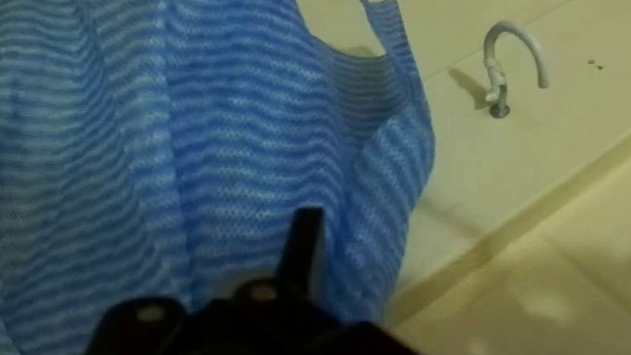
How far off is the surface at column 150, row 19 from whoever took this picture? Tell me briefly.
The depth of the surface at column 150, row 19 is 8.3 inches.
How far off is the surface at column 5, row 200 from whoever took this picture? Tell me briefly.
The depth of the surface at column 5, row 200 is 9.4 inches.
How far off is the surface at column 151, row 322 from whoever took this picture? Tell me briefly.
The depth of the surface at column 151, row 322 is 4.2 inches.
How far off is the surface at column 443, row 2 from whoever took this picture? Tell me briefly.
The depth of the surface at column 443, row 2 is 15.4 inches.
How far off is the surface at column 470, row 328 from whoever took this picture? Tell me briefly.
The depth of the surface at column 470, row 328 is 9.7 inches.
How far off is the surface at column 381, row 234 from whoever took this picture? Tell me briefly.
The depth of the surface at column 381, row 234 is 8.2 inches.
